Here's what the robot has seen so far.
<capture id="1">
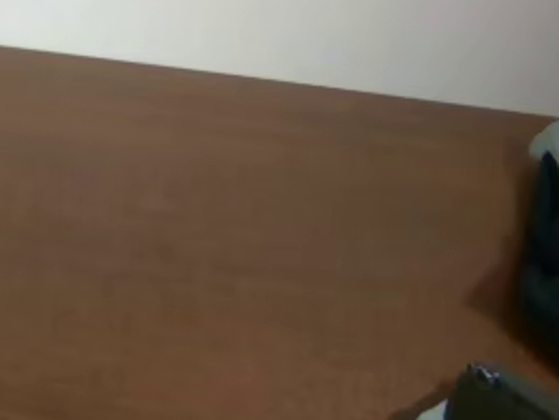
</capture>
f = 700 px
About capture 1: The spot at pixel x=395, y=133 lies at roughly 58.1 cm from the camera.
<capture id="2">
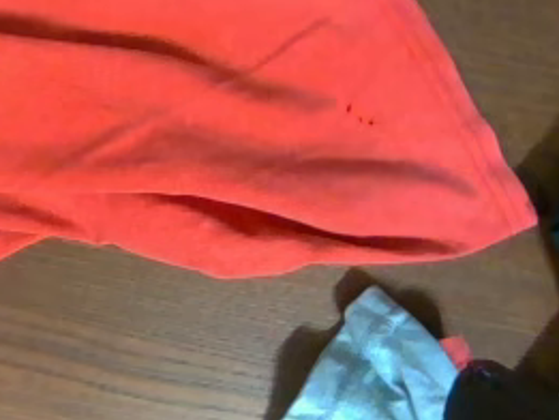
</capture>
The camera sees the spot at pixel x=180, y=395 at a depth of 35.2 cm.
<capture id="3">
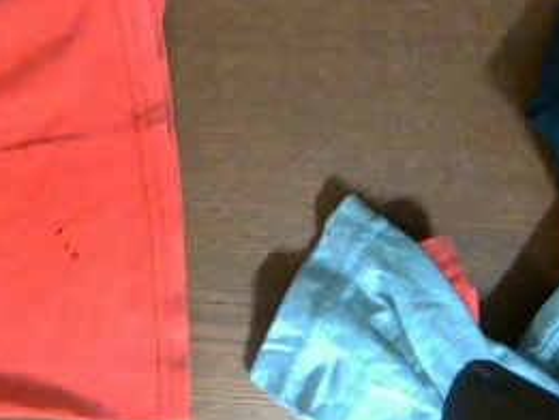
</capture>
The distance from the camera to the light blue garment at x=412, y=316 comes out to 32.7 cm.
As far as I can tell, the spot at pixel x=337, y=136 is 34.6 cm from the camera.
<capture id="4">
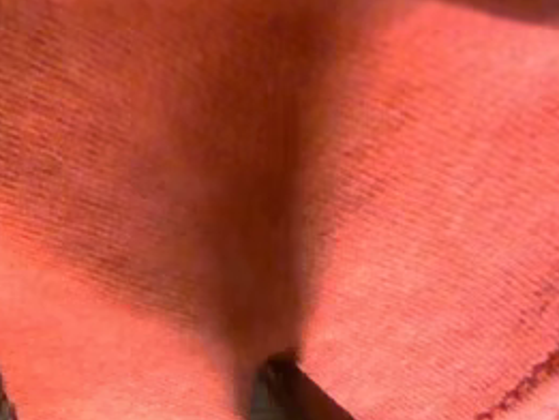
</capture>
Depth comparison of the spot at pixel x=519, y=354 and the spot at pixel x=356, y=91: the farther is the spot at pixel x=519, y=354.
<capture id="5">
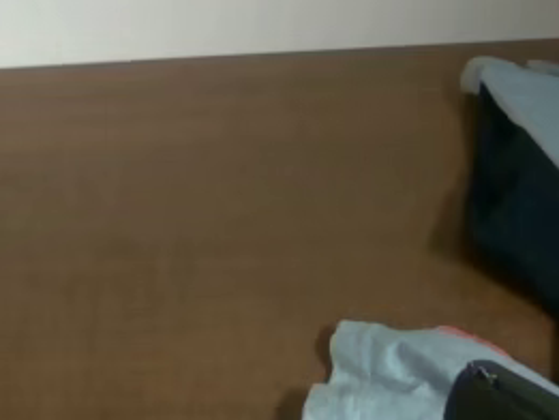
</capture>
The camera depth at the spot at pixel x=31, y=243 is 38.6 cm.
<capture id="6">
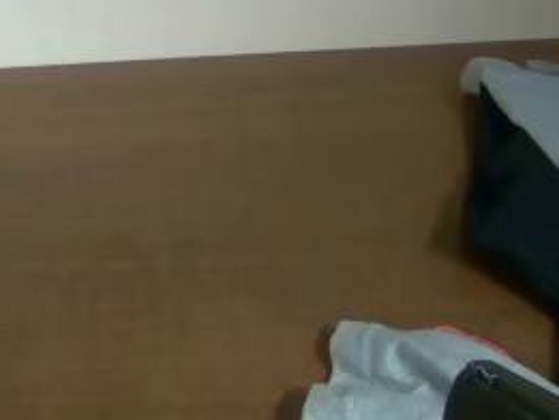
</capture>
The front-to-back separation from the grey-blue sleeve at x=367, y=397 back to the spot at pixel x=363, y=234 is 12.9 cm.
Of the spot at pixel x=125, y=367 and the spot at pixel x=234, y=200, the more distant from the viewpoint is the spot at pixel x=234, y=200.
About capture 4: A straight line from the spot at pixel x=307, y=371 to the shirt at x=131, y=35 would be 5.4 cm long.
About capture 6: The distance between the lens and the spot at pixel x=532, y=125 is 46.2 cm.
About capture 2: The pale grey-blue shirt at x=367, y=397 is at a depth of 34.9 cm.
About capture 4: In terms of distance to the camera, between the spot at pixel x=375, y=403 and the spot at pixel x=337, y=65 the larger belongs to the spot at pixel x=375, y=403.
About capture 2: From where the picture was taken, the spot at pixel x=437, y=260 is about 37.4 cm away.
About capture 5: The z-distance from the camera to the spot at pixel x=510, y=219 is 37.6 cm.
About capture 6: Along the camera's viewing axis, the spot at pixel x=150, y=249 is 38.8 cm out.
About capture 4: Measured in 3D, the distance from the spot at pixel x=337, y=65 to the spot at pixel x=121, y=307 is 4.1 cm.
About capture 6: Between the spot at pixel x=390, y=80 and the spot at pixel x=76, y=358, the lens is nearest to the spot at pixel x=76, y=358.
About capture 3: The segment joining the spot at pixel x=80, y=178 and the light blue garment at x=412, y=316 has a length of 16.2 cm.
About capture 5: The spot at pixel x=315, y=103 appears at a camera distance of 54.8 cm.
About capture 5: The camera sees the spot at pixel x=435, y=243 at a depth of 41.2 cm.
